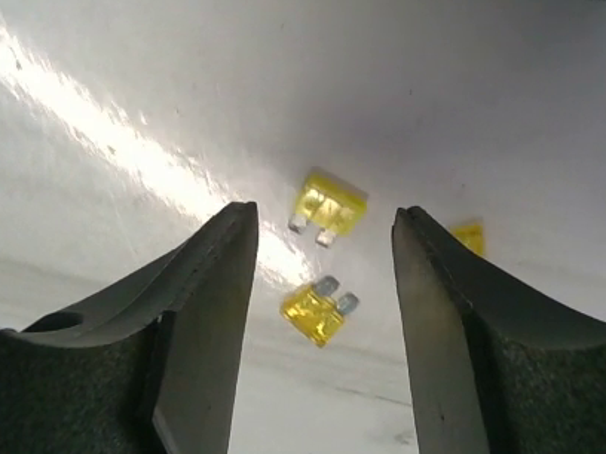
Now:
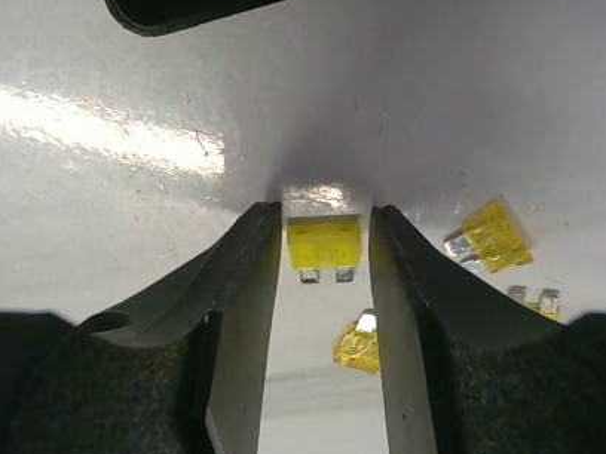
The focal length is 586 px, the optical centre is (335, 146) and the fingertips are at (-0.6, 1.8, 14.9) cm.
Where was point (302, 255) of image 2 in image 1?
[302, 205]
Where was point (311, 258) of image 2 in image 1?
[308, 211]
